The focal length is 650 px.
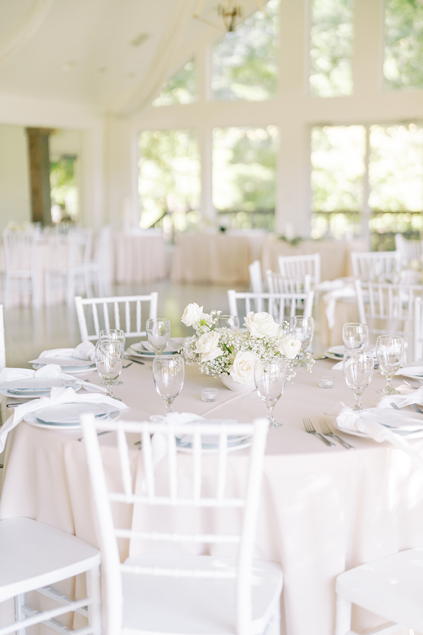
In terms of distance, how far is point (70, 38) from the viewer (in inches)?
400

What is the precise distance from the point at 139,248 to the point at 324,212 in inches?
133

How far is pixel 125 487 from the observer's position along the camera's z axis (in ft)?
4.77

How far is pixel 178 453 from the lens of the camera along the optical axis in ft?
5.49

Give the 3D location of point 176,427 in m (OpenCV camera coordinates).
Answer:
(-0.07, 0.23, 1.36)

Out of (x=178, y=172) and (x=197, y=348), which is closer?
(x=197, y=348)

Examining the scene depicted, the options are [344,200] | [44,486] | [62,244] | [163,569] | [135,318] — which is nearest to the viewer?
[163,569]

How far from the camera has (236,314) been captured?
2.92 m

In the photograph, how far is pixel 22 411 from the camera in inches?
75.9

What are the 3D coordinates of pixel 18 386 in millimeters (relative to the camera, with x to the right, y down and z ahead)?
(-664, 237, 2236)

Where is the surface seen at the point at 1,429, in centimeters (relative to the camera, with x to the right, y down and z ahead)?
(-61, 33, 190)

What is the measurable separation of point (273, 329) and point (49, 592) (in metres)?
1.04

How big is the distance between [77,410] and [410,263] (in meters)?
4.61

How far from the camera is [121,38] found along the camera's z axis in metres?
10.9

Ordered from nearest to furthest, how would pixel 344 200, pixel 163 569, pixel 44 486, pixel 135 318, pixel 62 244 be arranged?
pixel 163 569 < pixel 44 486 < pixel 135 318 < pixel 62 244 < pixel 344 200

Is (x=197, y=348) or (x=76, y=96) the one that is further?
(x=76, y=96)

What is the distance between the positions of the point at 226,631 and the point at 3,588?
1.84 feet

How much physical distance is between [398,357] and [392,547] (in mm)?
638

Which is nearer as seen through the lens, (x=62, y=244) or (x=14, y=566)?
(x=14, y=566)

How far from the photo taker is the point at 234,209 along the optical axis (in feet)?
40.7

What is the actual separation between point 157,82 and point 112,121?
237 cm

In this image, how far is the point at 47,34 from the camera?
32.2 ft

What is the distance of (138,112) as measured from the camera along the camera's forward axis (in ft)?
39.6
